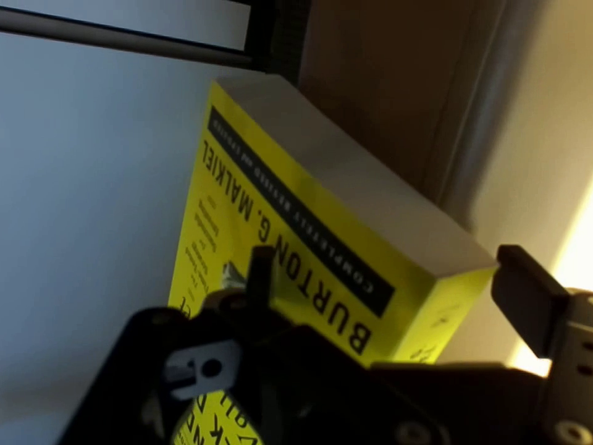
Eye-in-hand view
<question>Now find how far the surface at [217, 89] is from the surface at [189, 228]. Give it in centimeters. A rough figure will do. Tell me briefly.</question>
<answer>Roughly 7 centimetres in a straight line.</answer>
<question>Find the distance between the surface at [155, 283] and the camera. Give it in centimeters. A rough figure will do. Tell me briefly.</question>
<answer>163 centimetres or so.</answer>
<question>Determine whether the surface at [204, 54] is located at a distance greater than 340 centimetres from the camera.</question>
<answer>no</answer>
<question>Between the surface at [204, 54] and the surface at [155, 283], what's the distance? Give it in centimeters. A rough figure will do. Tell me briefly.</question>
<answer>Approximately 80 centimetres.</answer>
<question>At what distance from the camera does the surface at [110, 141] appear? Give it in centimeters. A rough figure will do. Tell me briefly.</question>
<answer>Around 132 centimetres.</answer>
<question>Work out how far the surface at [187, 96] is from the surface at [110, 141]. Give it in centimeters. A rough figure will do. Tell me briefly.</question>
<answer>roughly 27 centimetres</answer>
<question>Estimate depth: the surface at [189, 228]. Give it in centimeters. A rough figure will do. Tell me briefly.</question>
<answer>23 centimetres.</answer>
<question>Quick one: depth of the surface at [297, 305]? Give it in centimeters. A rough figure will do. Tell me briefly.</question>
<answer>The camera is 15 centimetres from the surface at [297, 305].</answer>
